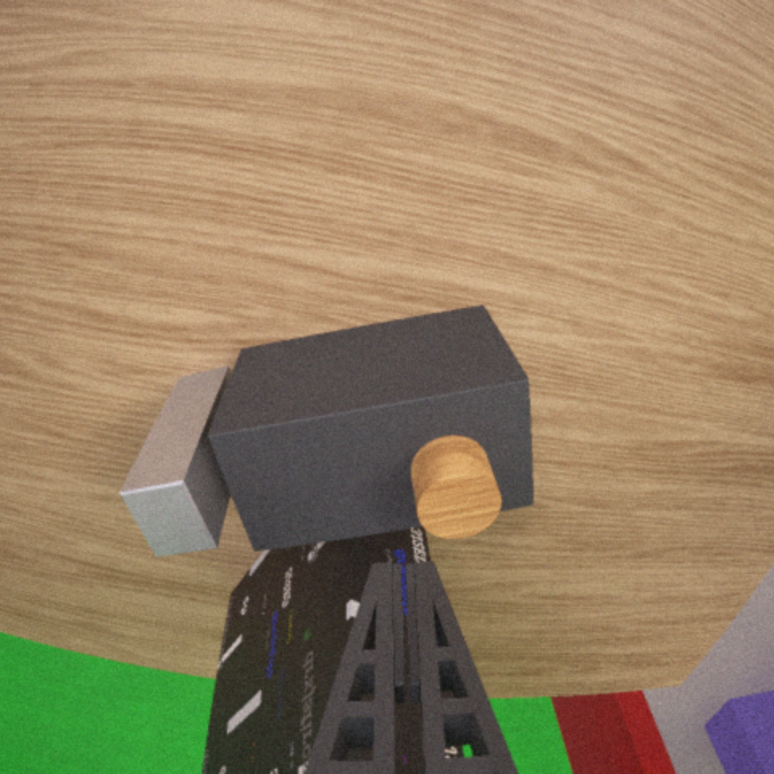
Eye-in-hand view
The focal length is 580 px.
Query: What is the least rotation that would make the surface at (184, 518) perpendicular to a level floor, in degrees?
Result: 90
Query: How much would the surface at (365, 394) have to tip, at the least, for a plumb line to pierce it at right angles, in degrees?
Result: 90
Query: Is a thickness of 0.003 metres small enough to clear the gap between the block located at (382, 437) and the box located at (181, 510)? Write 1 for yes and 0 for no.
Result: 1
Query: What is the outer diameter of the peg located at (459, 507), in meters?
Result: 0.028
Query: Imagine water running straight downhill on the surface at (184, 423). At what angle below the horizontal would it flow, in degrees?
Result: 90
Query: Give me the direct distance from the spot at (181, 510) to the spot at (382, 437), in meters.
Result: 0.074
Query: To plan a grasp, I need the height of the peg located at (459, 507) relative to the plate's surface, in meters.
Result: 0.022
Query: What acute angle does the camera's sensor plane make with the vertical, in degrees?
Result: 62
